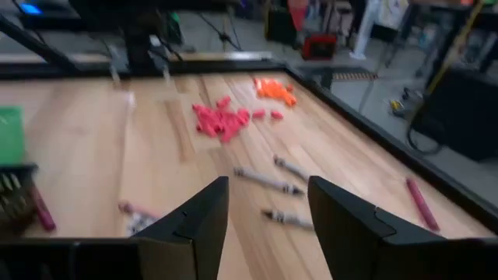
What is the vertical displacement of the pink-red crayon at (414, 190) from the gripper axis in the end effector's frame? Report lengths in centimeters. Digits only. Positive means up.
-11.5
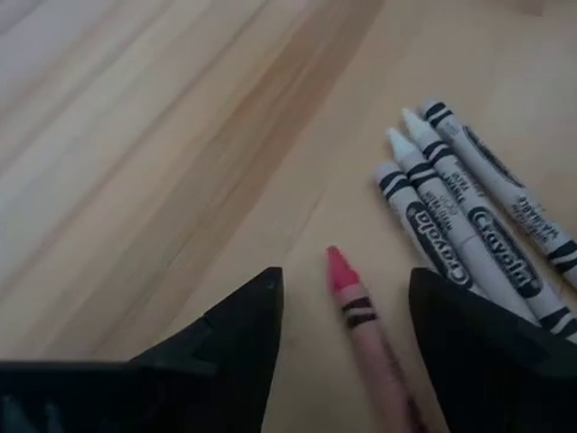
What is the vertical displacement of the pink-red crayon at (379, 368) from the gripper axis in the end effector's frame? Report lengths in centimeters. Digits only. Positive means up.
-1.4
